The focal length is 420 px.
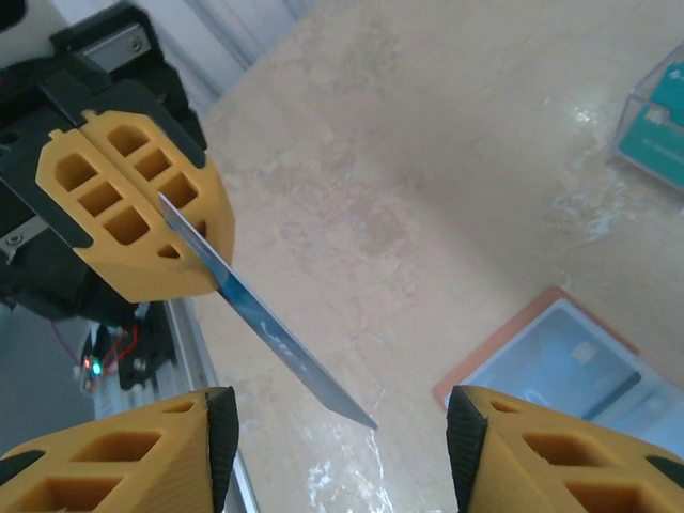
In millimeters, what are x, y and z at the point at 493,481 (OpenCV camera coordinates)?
(26, 38, 70)

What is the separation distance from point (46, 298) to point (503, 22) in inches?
19.64

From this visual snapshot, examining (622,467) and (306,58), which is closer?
(622,467)

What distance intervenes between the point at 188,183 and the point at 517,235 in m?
0.232

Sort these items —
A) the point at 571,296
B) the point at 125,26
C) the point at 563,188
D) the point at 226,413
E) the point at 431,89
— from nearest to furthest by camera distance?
the point at 226,413 < the point at 125,26 < the point at 571,296 < the point at 563,188 < the point at 431,89

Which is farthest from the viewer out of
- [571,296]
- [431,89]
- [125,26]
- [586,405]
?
[431,89]

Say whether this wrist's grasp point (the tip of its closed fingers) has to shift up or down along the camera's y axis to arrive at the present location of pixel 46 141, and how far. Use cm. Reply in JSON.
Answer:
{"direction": "up", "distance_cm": 6.9}

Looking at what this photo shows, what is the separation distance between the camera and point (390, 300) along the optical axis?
0.323 metres

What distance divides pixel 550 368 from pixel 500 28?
0.321 metres

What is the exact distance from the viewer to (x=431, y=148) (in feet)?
1.219

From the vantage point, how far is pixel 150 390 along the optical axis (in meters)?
0.419

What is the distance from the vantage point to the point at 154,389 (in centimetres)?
41.6

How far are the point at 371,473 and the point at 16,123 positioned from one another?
261 mm

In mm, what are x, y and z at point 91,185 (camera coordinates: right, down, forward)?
(-76, -21, 128)

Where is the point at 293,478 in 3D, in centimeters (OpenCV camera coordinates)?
(-3.3, 16.0, 29.8)

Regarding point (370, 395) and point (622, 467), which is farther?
point (370, 395)

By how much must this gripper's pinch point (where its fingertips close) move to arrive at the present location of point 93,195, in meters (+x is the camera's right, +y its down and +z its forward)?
(-0.076, -0.052, 0.034)

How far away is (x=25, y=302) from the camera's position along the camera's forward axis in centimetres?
38.6

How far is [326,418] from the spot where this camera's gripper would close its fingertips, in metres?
0.229

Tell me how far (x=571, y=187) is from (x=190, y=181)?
0.258m

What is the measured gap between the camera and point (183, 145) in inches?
5.52

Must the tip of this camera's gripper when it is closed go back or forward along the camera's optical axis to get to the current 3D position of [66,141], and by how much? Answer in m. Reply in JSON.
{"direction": "forward", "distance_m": 0.035}

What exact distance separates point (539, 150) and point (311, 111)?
27.2 cm

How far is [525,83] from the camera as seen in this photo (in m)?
0.350

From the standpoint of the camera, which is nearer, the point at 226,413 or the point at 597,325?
the point at 226,413

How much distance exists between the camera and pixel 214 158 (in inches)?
22.34

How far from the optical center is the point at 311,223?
40.8 cm
